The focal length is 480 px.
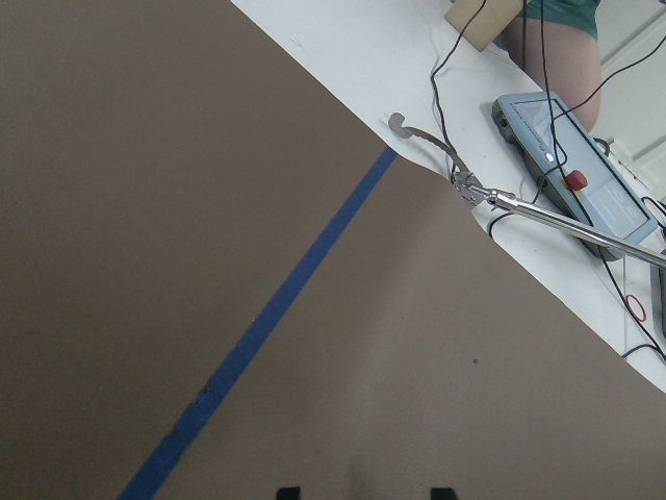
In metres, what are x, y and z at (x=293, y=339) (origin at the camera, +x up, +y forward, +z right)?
(-0.043, 0.241, -0.020)

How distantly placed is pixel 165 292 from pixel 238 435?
7.1 centimetres

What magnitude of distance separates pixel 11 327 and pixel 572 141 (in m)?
0.840

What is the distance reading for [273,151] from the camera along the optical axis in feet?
0.989

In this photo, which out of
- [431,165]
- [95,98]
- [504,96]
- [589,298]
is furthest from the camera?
[504,96]

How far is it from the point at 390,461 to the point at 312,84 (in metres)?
0.261

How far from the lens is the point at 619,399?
366 millimetres

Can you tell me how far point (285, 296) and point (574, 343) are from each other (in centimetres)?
24.8

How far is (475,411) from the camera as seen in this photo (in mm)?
282

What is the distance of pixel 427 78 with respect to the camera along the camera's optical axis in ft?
2.293

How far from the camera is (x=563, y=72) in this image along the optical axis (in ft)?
3.166

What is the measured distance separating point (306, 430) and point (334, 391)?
0.026 meters

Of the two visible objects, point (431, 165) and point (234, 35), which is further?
point (431, 165)

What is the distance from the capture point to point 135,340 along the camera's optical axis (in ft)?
0.662

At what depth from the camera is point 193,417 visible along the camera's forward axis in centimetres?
19.8

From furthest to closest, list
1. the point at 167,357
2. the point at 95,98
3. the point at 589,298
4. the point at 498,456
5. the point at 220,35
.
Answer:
the point at 589,298
the point at 220,35
the point at 498,456
the point at 95,98
the point at 167,357

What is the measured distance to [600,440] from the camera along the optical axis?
33.0 cm

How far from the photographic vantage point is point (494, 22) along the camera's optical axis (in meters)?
0.816

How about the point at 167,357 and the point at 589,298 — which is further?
the point at 589,298

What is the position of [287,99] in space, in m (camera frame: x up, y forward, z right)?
(0.106, 0.335, -0.032)

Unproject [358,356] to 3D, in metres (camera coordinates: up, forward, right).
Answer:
(-0.055, 0.257, 0.013)

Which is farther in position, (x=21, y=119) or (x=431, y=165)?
(x=431, y=165)

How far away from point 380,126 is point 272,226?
34.5 cm
